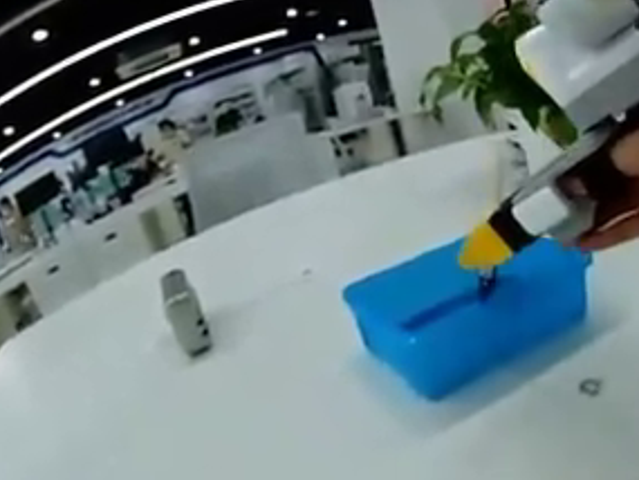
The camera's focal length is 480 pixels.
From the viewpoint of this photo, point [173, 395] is 0.421 m away.
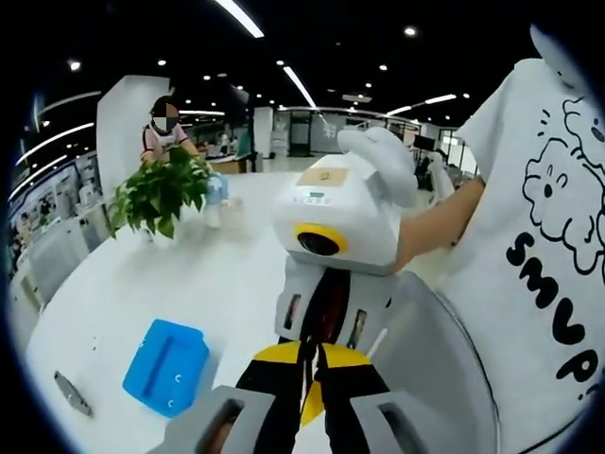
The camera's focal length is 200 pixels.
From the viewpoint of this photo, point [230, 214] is 0.568 m away.
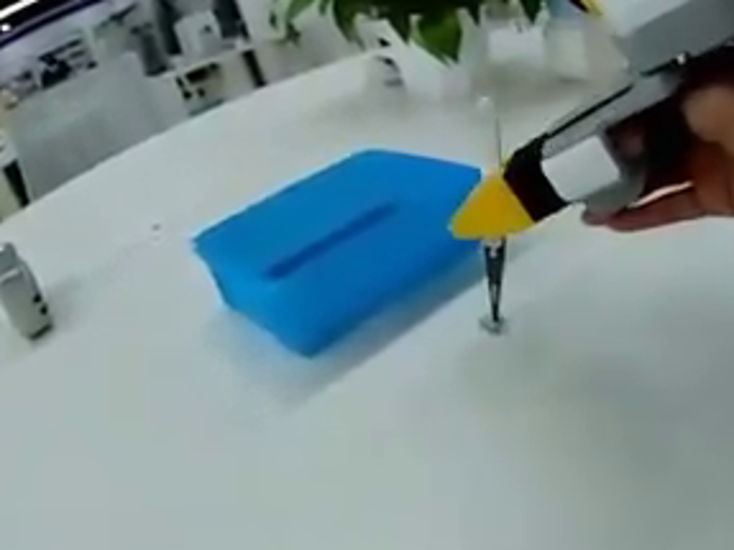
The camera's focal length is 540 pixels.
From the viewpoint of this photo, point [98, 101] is 1.489 m away.
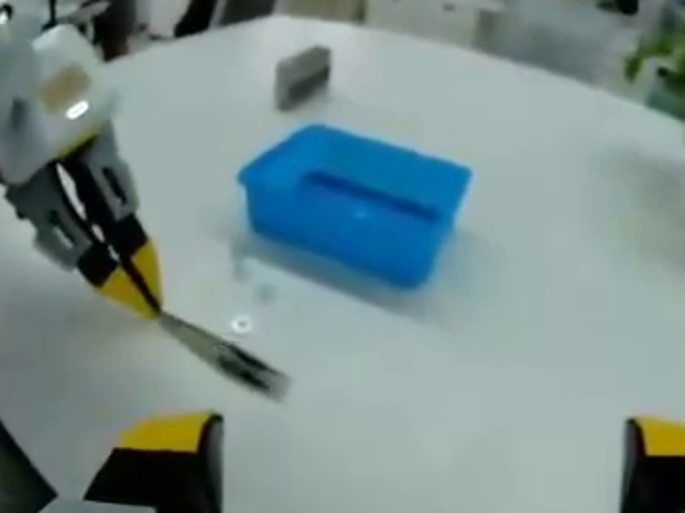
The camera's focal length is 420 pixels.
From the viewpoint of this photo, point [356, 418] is 0.236 m away.
